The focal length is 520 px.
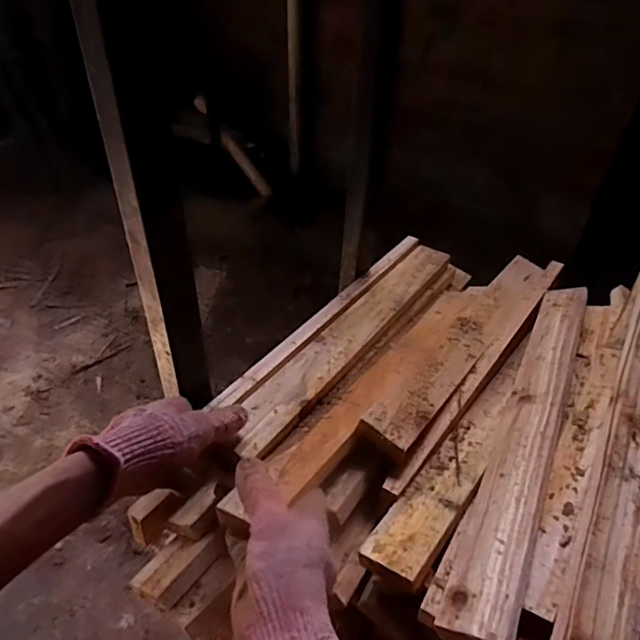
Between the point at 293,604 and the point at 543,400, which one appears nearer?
the point at 293,604

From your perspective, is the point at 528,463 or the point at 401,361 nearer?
the point at 528,463

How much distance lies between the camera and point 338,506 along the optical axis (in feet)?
1.532

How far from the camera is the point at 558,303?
2.312 ft

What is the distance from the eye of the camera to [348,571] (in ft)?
1.479

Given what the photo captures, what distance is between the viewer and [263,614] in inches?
12.06

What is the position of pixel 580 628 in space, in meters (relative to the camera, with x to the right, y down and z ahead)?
(0.183, 0.217, 0.364)

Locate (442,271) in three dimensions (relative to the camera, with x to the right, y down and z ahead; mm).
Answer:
(186, -74, 793)

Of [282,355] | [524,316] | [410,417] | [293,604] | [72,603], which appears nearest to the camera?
[293,604]

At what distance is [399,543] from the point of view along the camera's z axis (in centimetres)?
43.8

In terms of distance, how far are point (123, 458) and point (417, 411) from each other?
0.945 feet

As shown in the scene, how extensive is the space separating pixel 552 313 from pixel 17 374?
1.789 meters

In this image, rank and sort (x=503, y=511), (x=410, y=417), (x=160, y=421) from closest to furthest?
(x=160, y=421) → (x=503, y=511) → (x=410, y=417)

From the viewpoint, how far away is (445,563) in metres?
0.433

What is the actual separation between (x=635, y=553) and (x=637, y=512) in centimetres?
3.6

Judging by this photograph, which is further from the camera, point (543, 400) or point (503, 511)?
point (543, 400)

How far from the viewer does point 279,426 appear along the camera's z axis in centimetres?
49.7

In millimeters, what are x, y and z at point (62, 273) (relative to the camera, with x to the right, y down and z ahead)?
(-1117, -200, 2238)

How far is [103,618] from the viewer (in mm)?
1238

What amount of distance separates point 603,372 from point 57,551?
1362mm

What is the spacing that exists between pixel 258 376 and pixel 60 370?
4.974ft

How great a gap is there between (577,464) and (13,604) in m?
1.354

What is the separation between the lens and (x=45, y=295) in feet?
7.184
